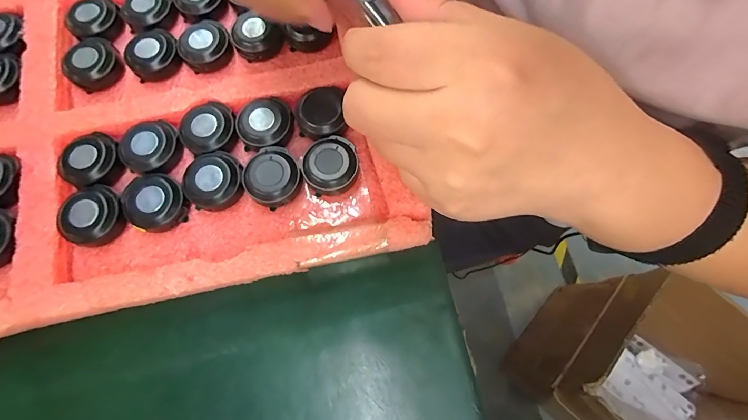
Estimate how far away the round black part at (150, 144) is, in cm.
19.6
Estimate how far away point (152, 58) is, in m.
0.206
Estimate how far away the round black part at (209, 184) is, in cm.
19.1
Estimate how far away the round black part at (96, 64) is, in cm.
21.2
